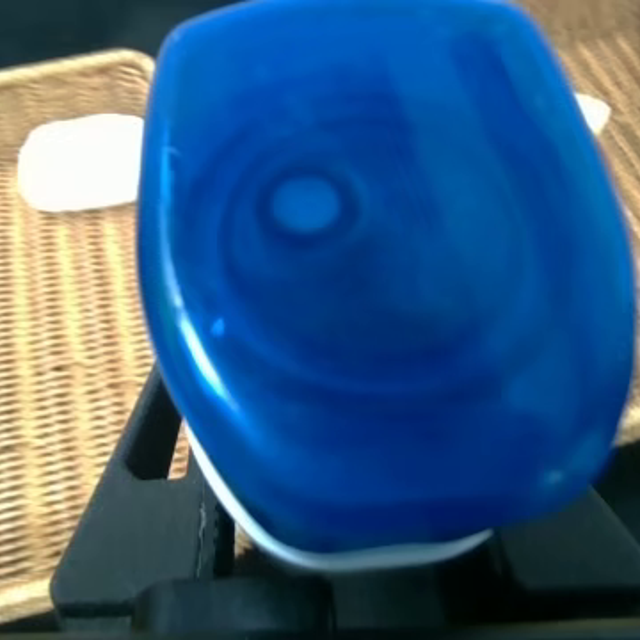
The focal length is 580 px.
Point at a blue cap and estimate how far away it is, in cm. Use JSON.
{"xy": [390, 267], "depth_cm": 5.7}
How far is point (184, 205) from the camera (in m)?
0.06
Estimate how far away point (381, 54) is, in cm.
6.5
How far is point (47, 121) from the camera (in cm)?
37.7
